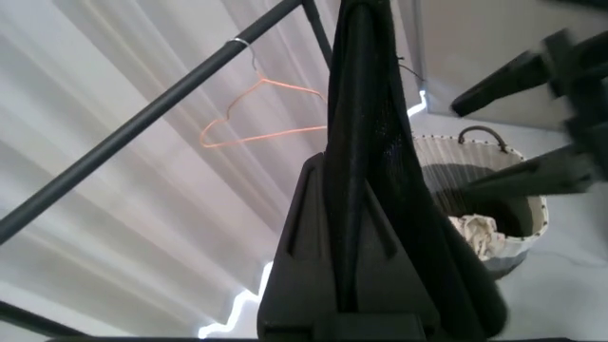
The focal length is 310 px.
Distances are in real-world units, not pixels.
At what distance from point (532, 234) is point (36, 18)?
1.363 m

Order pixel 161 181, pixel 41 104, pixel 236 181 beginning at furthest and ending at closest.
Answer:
1. pixel 236 181
2. pixel 161 181
3. pixel 41 104

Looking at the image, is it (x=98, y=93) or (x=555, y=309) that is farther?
(x=555, y=309)

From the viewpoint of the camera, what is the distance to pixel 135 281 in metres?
1.141

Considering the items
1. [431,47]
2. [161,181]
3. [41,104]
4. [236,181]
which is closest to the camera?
[41,104]

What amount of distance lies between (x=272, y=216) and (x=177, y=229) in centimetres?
42.7

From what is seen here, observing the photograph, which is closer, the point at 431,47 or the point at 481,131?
the point at 481,131

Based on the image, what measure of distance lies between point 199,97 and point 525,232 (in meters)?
1.093

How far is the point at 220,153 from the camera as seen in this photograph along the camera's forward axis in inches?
46.29

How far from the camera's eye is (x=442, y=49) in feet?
5.316

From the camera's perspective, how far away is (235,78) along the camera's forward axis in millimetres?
1107

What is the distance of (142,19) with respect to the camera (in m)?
0.861

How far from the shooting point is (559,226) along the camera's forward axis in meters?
1.182

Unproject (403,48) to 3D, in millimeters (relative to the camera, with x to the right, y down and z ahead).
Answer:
(514, -634, 1589)

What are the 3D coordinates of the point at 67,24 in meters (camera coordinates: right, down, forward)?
(-0.579, -0.365, 0.756)

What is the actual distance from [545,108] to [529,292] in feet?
2.829

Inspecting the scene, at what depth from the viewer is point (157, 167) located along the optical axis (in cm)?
104.7

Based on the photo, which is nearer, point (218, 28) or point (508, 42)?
point (218, 28)

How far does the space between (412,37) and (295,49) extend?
76.5cm

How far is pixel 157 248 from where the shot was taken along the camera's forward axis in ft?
3.780

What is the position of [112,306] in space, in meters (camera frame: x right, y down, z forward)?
(-0.686, 0.483, 1.108)

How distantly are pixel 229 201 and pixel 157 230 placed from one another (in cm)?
28.7

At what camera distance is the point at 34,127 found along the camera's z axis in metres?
0.789
